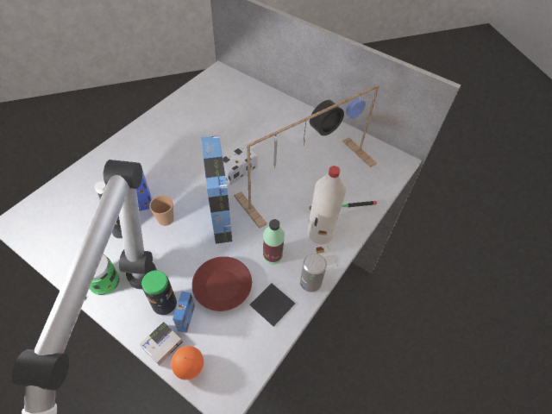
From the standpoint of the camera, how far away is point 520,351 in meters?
2.089

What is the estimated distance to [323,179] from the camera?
3.788ft

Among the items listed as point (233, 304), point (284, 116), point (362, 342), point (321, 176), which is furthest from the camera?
point (362, 342)

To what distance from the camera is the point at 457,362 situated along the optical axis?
204.5 centimetres

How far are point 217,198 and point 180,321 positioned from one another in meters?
0.339

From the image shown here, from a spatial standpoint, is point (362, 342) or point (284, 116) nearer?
point (284, 116)

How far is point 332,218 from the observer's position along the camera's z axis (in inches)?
48.66

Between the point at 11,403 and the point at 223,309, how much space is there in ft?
4.522

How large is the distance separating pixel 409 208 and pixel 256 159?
1.434 meters

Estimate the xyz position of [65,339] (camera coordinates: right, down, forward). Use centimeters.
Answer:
(-41.3, 25.9, 81.6)

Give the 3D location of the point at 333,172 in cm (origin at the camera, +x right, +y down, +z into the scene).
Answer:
(15.4, -9.4, 111.8)

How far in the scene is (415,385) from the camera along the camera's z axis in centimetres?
197.4

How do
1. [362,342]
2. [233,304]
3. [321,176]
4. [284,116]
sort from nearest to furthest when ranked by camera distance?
[233,304]
[321,176]
[284,116]
[362,342]

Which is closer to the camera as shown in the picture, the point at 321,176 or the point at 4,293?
the point at 321,176

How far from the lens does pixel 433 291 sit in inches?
89.31

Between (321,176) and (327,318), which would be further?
(327,318)

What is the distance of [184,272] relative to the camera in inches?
50.03

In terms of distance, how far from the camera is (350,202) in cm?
145.2

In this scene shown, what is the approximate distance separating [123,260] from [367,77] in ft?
3.346

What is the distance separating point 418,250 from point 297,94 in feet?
4.044

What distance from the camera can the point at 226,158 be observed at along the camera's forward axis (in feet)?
4.814

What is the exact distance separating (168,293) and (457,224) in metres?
1.994

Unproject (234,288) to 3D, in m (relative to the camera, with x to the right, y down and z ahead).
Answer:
(-0.124, 0.242, 1.240)
